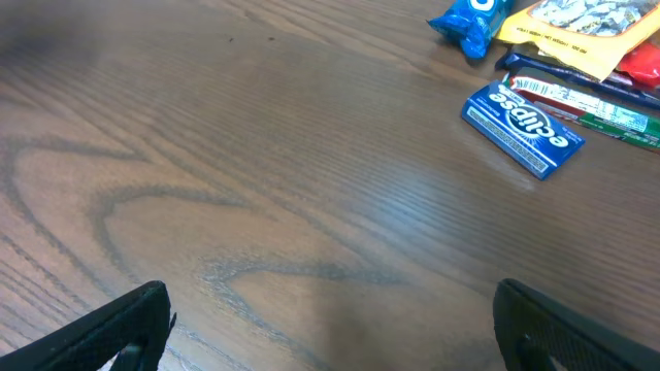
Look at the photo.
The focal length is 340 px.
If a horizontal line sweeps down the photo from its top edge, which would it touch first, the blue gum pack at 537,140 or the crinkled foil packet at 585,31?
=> the crinkled foil packet
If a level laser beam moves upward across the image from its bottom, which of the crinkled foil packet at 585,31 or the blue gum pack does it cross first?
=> the blue gum pack
